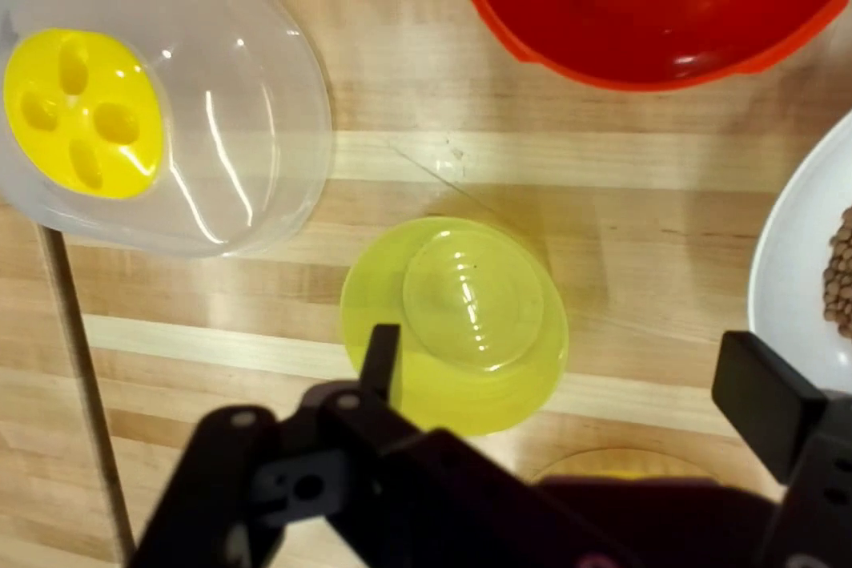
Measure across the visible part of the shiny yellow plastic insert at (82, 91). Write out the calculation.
Physical span ≈ 8.6 cm
Edge pixels: (82, 31), (82, 193)
Apparent span = 193 − 31 = 162 px
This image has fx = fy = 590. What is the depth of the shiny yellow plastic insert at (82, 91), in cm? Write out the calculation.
Distance = focal length × physical span / apparent span = 590 × 8.6 / 162 = 31.3 cm
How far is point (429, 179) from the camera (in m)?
0.319
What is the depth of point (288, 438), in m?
0.111
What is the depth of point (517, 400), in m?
0.321
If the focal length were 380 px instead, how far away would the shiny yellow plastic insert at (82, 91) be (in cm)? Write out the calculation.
Distance = focal length × physical span / apparent span = 380 × 8.6 / 162 = 20.2 cm
